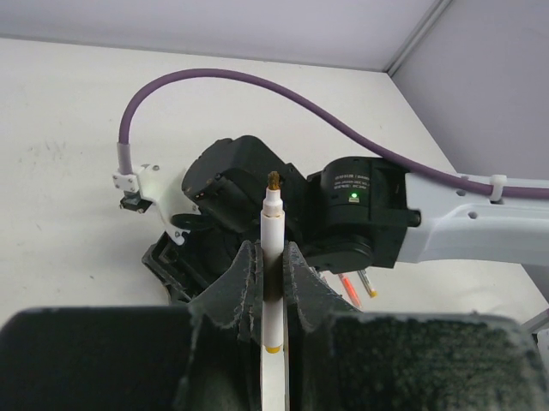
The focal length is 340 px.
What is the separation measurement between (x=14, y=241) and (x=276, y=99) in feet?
1.689

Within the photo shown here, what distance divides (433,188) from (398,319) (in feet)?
0.756

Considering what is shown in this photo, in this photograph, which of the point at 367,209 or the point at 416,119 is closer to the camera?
the point at 367,209

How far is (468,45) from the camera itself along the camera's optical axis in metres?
0.800

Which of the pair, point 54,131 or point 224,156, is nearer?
point 224,156

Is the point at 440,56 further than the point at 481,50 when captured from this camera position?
Yes

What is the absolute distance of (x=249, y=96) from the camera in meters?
0.674

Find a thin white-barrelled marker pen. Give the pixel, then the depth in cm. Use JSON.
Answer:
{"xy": [272, 223], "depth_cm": 12.3}

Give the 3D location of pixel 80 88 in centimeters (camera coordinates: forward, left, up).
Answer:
(53.2, 31.1, 19.3)

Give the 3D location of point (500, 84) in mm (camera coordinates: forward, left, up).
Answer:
(752, -510, 282)

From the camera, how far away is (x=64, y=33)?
567 millimetres

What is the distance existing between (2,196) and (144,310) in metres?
0.493

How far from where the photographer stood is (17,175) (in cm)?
42.7

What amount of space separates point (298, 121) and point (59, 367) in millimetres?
695

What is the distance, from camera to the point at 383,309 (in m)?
0.530

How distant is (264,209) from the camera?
0.123 meters

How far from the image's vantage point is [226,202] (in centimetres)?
24.3

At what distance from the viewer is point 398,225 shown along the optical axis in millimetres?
223
